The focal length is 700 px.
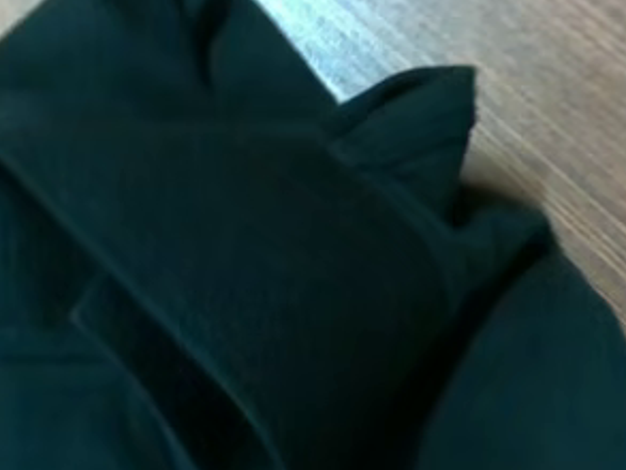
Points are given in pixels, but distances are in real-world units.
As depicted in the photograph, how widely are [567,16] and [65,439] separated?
204 millimetres

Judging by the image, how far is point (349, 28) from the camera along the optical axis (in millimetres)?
232

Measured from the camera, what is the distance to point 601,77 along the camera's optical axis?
0.21m

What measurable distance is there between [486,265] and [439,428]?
45 millimetres

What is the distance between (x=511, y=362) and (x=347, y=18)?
0.12m

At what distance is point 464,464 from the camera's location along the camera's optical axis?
0.18 metres

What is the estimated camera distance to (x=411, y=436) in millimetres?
186

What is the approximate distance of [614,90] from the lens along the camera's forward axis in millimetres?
208

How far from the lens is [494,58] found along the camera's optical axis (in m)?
0.22

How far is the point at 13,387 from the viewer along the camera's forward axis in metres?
0.23

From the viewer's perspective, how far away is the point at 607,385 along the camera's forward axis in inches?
6.99

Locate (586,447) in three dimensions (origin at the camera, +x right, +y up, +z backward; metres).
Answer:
(0.067, -0.052, -0.175)

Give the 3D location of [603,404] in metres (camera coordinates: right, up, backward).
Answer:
(0.071, -0.042, -0.176)

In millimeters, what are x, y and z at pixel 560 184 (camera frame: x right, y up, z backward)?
(70, 14, -207)

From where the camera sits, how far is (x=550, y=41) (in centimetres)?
21.5

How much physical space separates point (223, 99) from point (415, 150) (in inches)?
2.75

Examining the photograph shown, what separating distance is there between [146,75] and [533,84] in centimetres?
12.2
